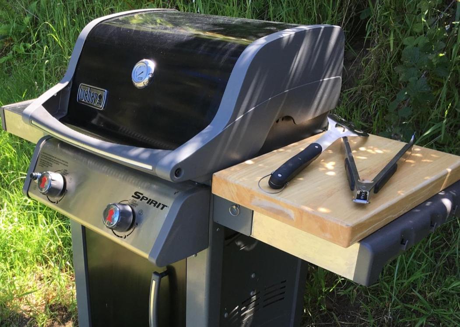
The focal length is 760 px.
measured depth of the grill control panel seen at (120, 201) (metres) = 1.80
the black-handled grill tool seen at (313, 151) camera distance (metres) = 1.73
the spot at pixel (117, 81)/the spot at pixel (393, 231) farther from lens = spot at pixel (117, 81)
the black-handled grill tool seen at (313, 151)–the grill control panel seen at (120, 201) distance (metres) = 0.47
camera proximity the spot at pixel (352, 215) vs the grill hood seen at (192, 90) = spot at pixel (352, 215)
